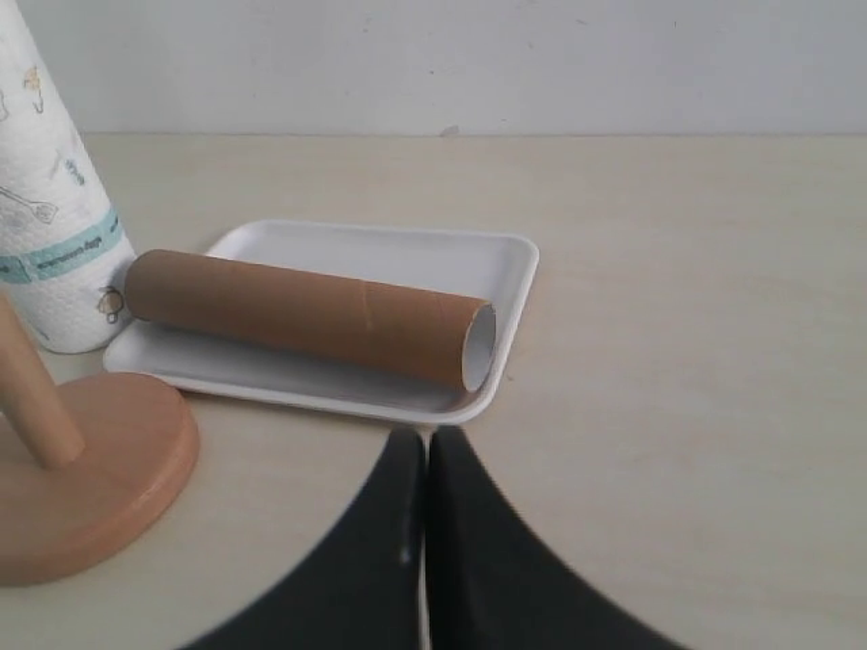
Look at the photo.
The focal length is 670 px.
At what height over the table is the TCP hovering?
The drop is 17.8 cm.
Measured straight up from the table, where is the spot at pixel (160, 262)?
It's 5.6 cm up.
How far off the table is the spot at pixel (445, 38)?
It's 10.1 cm up.
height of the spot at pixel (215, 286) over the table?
Its height is 5.2 cm.
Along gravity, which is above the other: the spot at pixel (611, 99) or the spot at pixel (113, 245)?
It's the spot at pixel (113, 245).
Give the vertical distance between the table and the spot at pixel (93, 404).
It's 2.1 cm up.
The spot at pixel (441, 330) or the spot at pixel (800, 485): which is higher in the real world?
The spot at pixel (441, 330) is higher.
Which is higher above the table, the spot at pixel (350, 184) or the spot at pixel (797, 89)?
The spot at pixel (797, 89) is higher.
